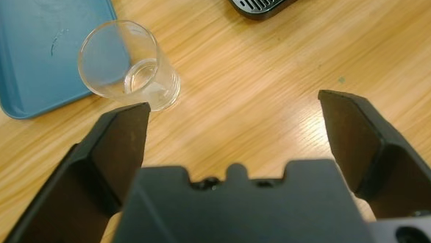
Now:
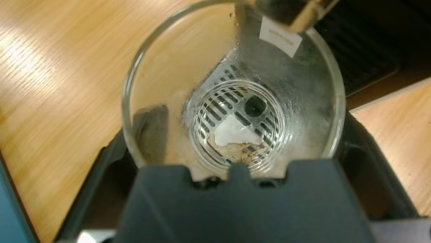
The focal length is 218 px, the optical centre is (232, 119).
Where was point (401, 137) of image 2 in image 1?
[350, 17]
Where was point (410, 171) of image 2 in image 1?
[350, 37]
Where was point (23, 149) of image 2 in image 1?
out of view
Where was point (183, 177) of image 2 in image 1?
on the gripper
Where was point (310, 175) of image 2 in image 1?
on the gripper
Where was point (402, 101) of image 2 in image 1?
out of view
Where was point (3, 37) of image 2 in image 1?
out of view
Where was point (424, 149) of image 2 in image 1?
[363, 27]
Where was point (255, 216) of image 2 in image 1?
on the gripper
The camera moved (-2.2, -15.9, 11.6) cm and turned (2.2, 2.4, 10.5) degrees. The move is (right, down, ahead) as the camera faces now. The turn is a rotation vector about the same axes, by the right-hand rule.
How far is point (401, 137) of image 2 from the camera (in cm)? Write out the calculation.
In image 1: (350, 17)
Lens distortion: small
With the camera's turn undone = (350, 17) rotated by (-2.2, -2.4, -10.5) degrees = (318, 11)
Disparity in y = 11 − 137 = -126 px
Pixels from centre = 11 − 119 = -108 px
Depth = (focal length × move down − pixels from centre × move ahead) ÷ disparity = (218 × (-15.9) − (-108) × 11.6) ÷ (-126) = (-3466.2 − (-1252.8)) ÷ (-126) = -2213.4 ÷ (-126) = 17.6 cm
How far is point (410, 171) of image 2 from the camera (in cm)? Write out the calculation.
In image 1: (350, 37)
Lens distortion: small
With the camera's turn undone = (350, 37) rotated by (-2.2, -2.4, -10.5) degrees = (321, 29)
Disparity in y = 29 − 171 = -142 px
Pixels from centre = 29 − 119 = -90 px
Depth = (focal length × move down − pixels from centre × move ahead) ÷ disparity = (218 × (-15.9) − (-90) × 11.6) ÷ (-142) = (-3466.2 − (-1044)) ÷ (-142) = -2422.2 ÷ (-142) = 17.1 cm
